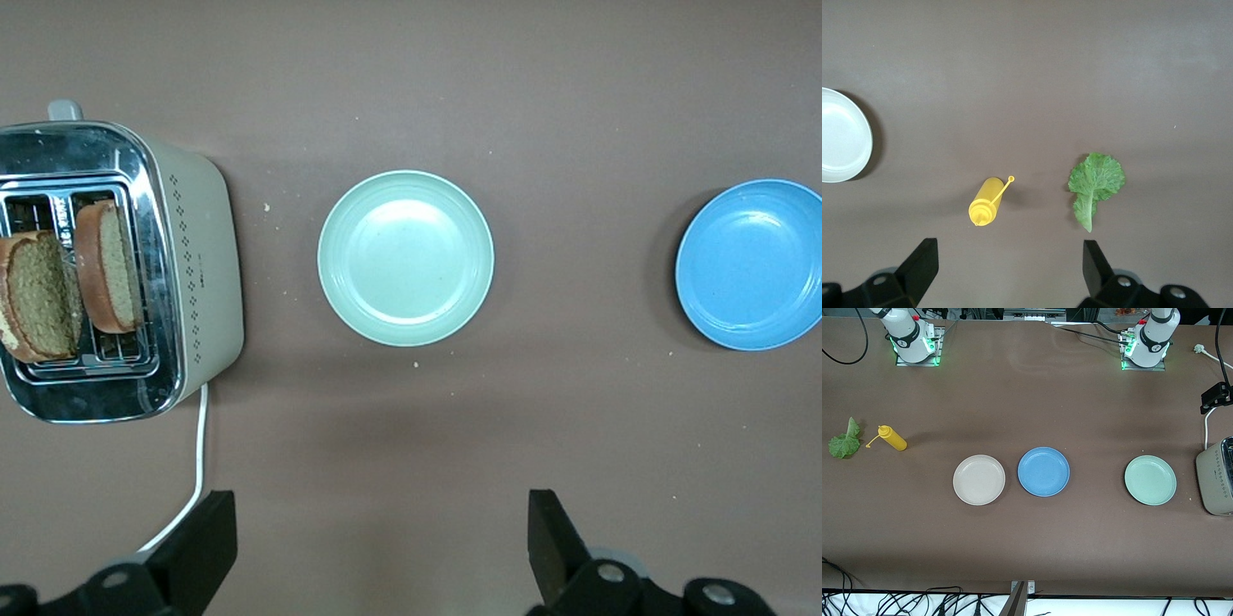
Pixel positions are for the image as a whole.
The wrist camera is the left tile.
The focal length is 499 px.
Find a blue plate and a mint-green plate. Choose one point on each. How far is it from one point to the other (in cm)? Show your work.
Blue plate: pixel (753, 263), depth ≈ 58.7 cm
Mint-green plate: pixel (406, 258), depth ≈ 58.1 cm
Difference in the image plane ≈ 41.3 cm
Depth difference = 58.7 − 58.1 = 0.6 cm
Straight-line distance = √(difference in the image plane² + depth difference²) = √(41.3² + 0.6²) = 41.3 cm
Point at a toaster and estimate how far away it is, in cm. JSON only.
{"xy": [207, 276], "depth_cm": 47.9}
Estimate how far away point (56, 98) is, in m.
0.551
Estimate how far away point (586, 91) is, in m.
0.560
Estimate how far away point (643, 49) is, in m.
0.554
